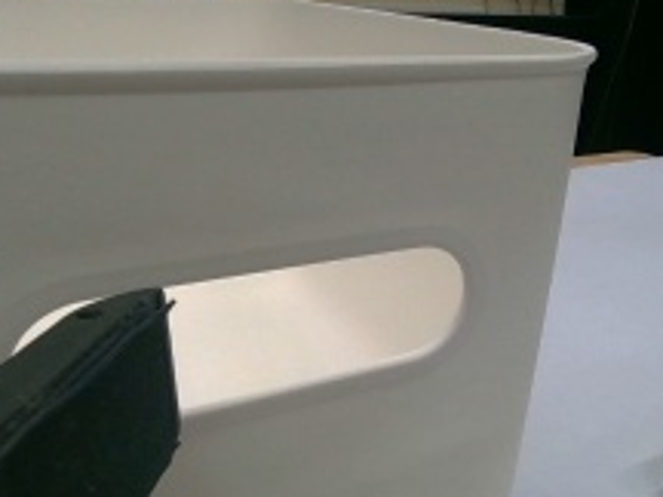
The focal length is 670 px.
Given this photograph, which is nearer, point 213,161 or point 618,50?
point 213,161

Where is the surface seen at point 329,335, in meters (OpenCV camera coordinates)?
(0.000, 0.041, 0.314)

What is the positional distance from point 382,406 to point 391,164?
57 mm

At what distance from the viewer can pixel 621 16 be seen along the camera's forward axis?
137.3 centimetres

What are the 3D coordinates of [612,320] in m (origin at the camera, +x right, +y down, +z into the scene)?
(0.149, 0.038, 0.338)

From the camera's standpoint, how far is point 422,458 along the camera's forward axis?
0.164m

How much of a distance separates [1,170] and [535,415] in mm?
224

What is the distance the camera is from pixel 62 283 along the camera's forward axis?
11.1 cm

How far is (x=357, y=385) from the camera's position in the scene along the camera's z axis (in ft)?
0.472

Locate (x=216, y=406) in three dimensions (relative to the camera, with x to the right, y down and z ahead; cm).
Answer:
(-2.2, 3.1, 13.1)

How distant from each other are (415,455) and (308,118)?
90 mm

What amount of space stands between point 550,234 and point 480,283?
0.075 feet

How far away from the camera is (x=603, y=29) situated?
1417 mm

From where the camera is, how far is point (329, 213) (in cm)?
12.6

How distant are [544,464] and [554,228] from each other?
0.390 feet

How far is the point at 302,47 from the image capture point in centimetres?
32.3

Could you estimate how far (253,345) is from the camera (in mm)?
309

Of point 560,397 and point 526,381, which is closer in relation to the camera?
point 526,381

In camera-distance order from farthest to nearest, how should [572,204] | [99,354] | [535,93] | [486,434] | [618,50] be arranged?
[618,50]
[572,204]
[486,434]
[535,93]
[99,354]

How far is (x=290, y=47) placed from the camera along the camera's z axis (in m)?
0.333

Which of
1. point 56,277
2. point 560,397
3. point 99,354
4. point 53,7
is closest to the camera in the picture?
point 99,354

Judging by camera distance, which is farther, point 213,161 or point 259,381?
point 259,381
